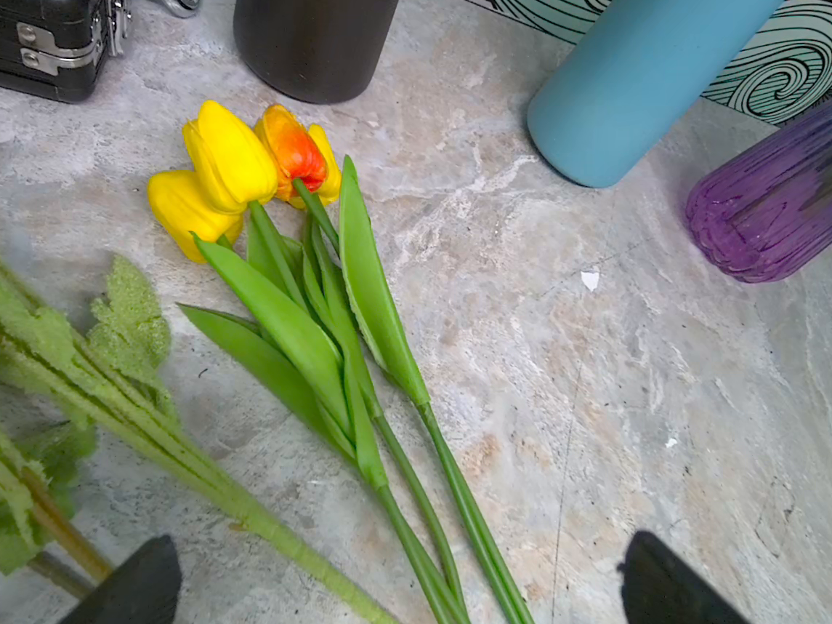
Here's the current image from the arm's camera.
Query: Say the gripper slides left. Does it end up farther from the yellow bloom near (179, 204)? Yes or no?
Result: no
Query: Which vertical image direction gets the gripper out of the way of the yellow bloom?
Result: down
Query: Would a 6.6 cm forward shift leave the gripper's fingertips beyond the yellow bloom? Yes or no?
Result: no
